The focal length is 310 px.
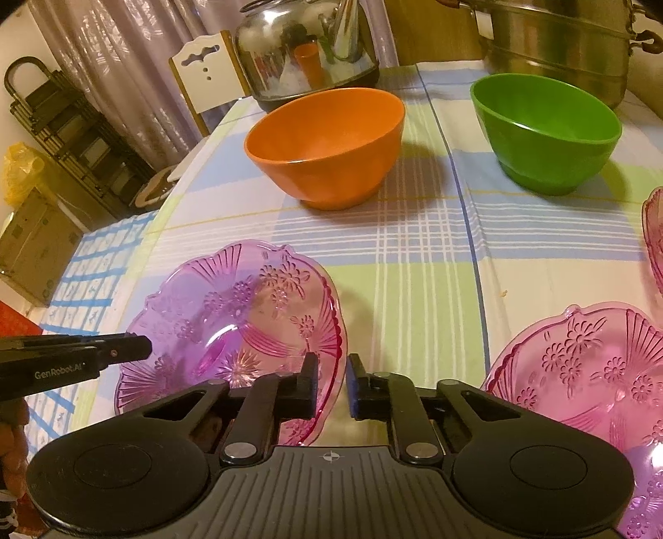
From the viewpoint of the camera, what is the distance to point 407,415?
0.227ft

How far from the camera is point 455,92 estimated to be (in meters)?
0.378

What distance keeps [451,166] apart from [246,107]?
1.555 ft

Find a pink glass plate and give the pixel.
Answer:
(236,314)

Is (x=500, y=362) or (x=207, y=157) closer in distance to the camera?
(x=500, y=362)

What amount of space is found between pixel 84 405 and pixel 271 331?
24.3 cm

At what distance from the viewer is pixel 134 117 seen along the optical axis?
1489mm

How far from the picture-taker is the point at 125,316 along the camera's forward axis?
0.966 feet

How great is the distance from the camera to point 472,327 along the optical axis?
0.192 m

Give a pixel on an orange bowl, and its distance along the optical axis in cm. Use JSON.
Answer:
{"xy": [327, 141], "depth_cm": 31.8}

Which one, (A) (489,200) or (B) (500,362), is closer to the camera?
(B) (500,362)

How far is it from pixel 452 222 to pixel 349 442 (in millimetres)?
192

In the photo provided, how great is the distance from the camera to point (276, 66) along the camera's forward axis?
374mm

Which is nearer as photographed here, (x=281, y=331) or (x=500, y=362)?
(x=500, y=362)

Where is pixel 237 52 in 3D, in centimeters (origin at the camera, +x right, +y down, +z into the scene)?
(-14.9, -37.7, 38.0)

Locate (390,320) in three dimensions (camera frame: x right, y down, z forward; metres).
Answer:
(0.043, 0.024, 0.212)

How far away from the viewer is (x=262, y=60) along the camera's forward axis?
0.370 m

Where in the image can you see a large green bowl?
(547, 128)

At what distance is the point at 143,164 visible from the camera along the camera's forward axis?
1832 mm

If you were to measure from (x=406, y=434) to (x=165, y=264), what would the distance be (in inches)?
13.27
